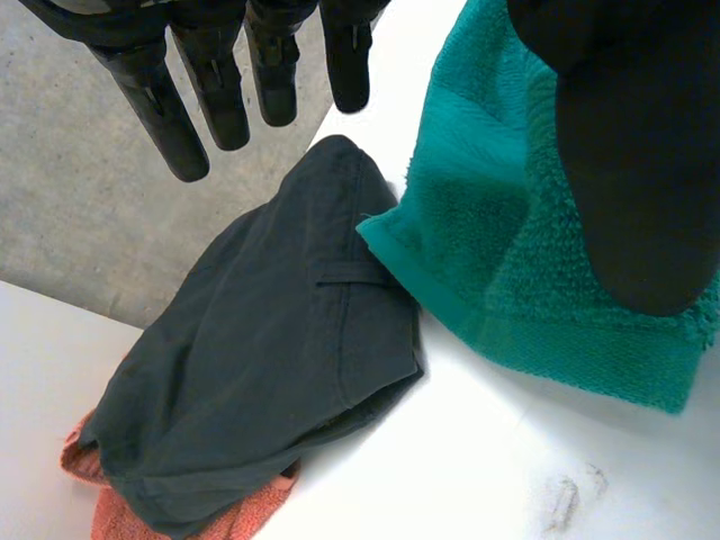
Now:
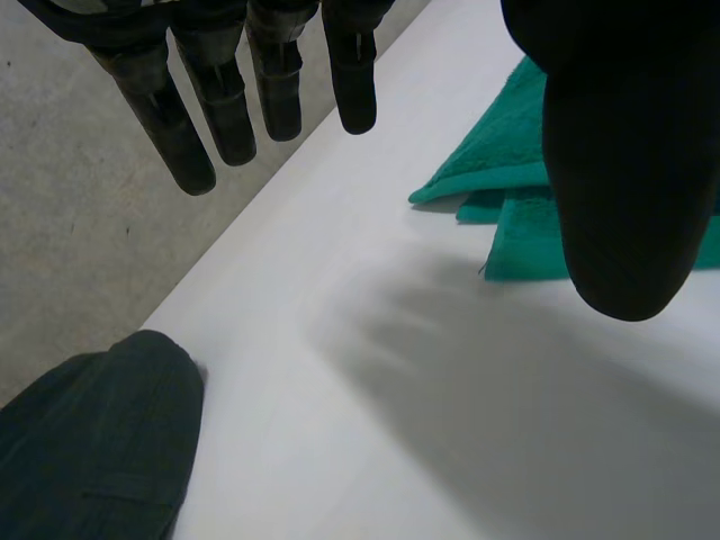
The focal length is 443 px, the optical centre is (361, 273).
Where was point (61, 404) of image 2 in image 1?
[253, 237]
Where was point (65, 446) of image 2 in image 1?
[276, 260]
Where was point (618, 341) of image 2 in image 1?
out of view
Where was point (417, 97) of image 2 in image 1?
out of view
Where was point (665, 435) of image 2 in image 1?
out of view
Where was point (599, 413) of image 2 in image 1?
out of view
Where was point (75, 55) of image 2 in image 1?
out of view
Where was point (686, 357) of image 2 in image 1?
out of view
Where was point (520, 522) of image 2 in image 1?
out of view
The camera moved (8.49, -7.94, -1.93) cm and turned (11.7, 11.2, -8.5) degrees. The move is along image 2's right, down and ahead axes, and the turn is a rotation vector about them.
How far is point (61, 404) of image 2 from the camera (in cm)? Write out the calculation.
Match in image 1: (253, 237)
Lens distortion: small
With the camera's turn undone = (253, 237) rotated by (-11.7, -11.2, 8.5) degrees = (156, 305)
Shift in y = 305 - 404 = -99 px
Pixels from centre = 305 - 273 = 32 px
Depth = (focal length * move down - pixels from centre * move ahead) / shift = (443 * (-7.94) - 32 * (-1.93)) / (-99) = (-3517.42 - (-61.76)) / (-99) = -3455.66 / (-99) = 34.9 cm
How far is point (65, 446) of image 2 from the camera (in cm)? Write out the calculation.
Match in image 1: (276, 260)
Lens distortion: small
With the camera's turn undone = (276, 260) rotated by (-11.7, -11.2, 8.5) degrees = (176, 333)
Shift in y = 333 - 446 = -113 px
Pixels from centre = 333 - 273 = 60 px
Depth = (focal length * move down - pixels from centre * move ahead) / shift = (443 * (-7.94) - 60 * (-1.93)) / (-113) = (-3517.42 - (-115.8)) / (-113) = -3401.62 / (-113) = 30.1 cm
